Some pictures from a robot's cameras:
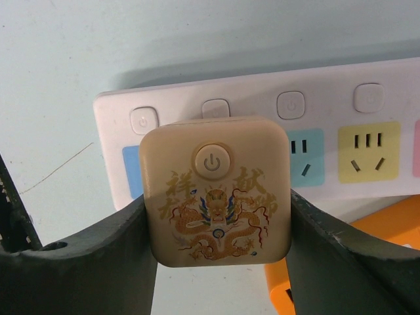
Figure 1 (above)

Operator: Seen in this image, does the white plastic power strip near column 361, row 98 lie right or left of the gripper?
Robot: Right
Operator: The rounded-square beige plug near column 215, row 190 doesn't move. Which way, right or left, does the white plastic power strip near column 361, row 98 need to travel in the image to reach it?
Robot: Left
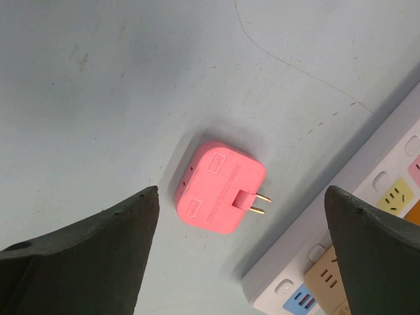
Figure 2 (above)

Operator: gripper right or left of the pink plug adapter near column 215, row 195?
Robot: Right
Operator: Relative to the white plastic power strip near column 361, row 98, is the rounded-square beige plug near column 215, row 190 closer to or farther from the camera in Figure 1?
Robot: Closer
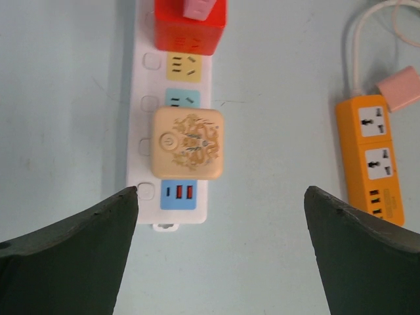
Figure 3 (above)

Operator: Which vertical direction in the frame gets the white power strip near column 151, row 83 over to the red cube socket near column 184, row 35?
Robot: Up
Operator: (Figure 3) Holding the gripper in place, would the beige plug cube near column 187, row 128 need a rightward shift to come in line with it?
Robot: Yes
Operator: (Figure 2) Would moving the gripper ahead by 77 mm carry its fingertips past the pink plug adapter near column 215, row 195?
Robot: Yes
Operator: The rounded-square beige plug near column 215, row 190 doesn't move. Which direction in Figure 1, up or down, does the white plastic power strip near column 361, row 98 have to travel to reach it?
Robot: Down
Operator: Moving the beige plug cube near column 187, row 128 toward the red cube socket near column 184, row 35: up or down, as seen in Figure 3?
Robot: Up
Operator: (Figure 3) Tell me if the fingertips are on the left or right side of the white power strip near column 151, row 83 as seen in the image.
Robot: Right
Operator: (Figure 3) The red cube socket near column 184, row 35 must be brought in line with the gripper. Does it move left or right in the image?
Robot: Right
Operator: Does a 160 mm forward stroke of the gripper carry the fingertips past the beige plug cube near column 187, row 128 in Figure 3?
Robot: Yes
